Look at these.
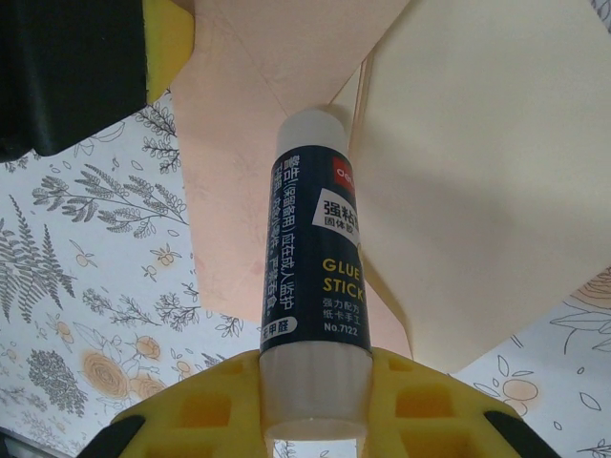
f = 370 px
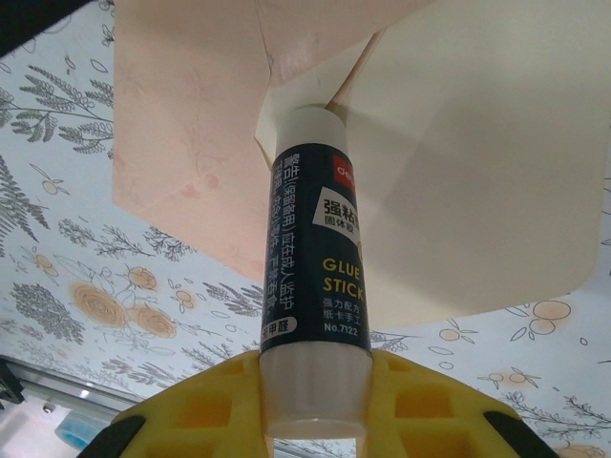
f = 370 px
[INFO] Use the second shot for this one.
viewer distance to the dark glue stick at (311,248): 87 millimeters.
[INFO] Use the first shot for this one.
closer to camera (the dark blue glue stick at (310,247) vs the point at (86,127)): The dark blue glue stick at (310,247).
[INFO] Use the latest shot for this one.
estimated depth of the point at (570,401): 172 millimeters.
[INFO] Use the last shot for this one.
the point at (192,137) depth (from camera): 145 millimeters.
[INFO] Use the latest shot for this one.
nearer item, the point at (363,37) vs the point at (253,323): The point at (363,37).
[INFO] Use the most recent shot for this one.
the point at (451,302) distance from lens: 158 millimeters.
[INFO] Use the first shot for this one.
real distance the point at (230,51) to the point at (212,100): 21 millimeters.
